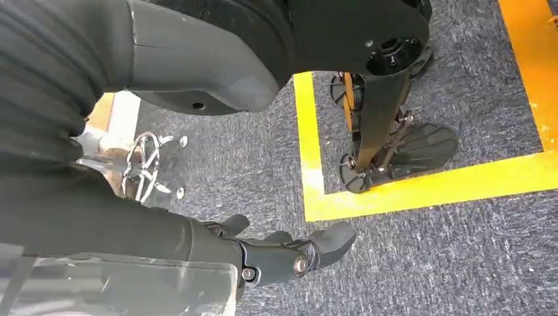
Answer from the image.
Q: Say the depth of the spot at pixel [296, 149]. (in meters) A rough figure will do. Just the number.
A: 0.76
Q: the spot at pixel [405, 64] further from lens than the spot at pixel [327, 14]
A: yep
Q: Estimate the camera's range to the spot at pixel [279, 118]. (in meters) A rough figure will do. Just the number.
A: 0.81
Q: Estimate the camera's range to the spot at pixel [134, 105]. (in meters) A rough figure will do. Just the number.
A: 1.38
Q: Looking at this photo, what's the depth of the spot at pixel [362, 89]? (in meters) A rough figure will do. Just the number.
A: 0.32
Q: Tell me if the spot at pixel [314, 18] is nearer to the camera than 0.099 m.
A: nope
